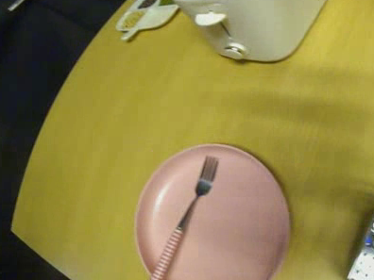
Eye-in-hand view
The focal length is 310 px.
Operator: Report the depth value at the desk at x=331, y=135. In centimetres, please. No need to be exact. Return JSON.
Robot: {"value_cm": 34}
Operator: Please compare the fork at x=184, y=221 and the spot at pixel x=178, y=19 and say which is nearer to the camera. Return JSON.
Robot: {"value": "fork at x=184, y=221"}
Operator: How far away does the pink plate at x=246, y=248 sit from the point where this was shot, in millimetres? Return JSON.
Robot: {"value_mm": 331}
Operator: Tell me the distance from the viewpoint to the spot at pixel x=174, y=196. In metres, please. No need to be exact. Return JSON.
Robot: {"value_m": 0.40}
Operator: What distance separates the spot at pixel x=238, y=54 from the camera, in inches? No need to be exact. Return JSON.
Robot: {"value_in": 16}
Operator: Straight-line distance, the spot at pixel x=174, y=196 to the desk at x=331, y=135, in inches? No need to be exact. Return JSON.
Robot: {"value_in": 8}
